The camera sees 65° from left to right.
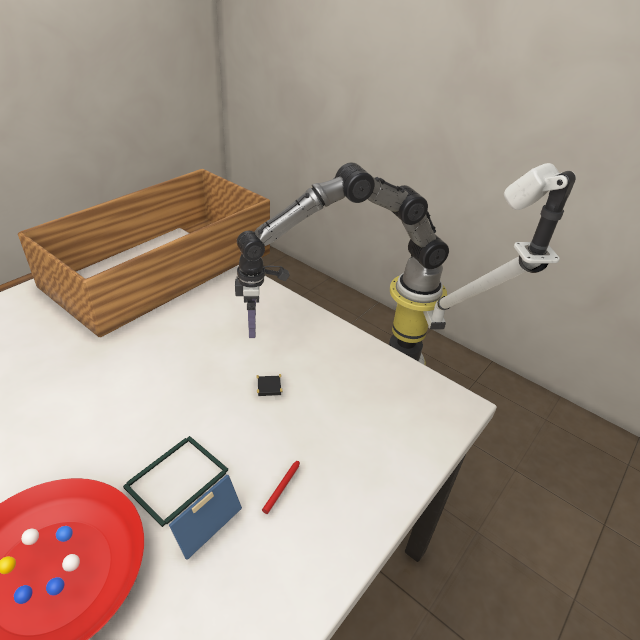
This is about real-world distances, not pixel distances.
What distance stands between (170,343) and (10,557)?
667mm

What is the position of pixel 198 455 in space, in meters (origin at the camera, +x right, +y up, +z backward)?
(-0.279, -0.311, -1.153)

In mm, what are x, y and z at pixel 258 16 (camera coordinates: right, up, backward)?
(-313, 1545, -2558)

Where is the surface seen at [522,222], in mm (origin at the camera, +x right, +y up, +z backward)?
(874, 421, -2170)

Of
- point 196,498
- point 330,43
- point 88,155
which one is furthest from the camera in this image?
point 88,155

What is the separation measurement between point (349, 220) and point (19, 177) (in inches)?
63.99

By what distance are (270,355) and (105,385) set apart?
0.438 metres

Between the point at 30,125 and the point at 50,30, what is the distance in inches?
16.02

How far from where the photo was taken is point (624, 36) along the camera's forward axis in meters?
1.657

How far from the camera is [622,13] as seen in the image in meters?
1.633

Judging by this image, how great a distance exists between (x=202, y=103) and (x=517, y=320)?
211.6cm

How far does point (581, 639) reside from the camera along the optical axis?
1617 millimetres

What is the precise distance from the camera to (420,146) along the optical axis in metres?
2.313

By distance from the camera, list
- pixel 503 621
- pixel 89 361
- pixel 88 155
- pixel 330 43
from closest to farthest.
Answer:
pixel 89 361 → pixel 503 621 → pixel 330 43 → pixel 88 155

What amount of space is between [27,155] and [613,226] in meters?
2.529

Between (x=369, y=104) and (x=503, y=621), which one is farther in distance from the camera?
(x=369, y=104)

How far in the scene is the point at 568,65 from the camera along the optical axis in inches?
70.68

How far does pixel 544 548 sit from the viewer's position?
1845 mm

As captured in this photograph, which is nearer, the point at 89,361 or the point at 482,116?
the point at 89,361

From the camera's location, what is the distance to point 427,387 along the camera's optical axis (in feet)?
4.482

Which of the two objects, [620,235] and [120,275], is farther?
[620,235]

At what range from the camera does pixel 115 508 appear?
101.1 cm

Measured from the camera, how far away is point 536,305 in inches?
90.86
